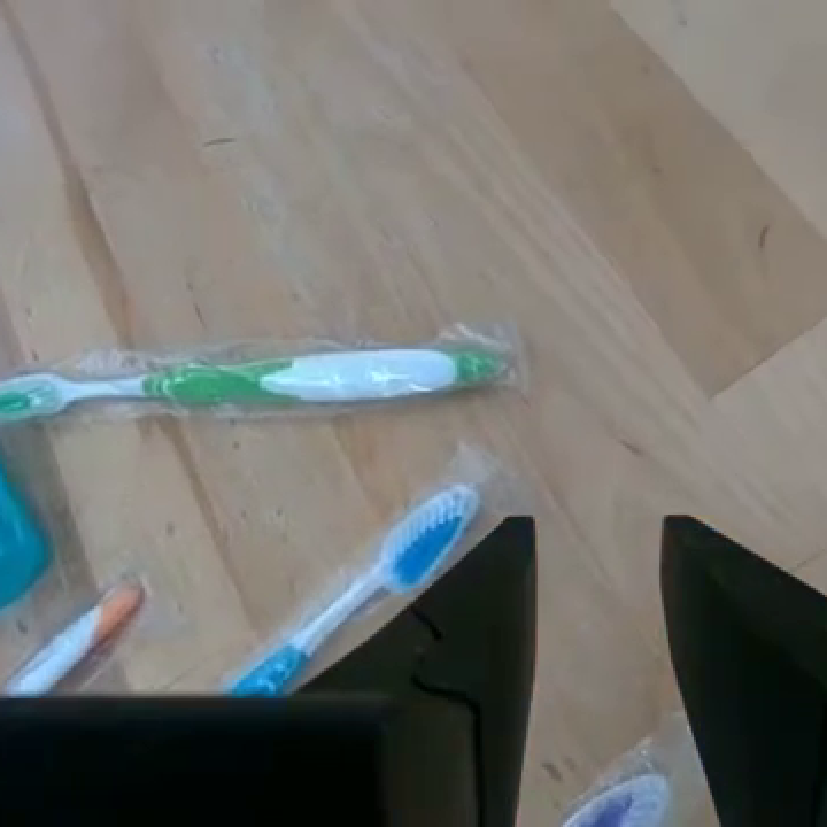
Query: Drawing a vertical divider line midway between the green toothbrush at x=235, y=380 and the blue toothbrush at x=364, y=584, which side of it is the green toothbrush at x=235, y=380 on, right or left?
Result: left
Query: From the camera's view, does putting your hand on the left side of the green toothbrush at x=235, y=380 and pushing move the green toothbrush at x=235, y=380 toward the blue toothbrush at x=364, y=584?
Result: yes
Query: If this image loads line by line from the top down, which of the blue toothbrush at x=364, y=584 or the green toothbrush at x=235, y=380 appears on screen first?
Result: the green toothbrush
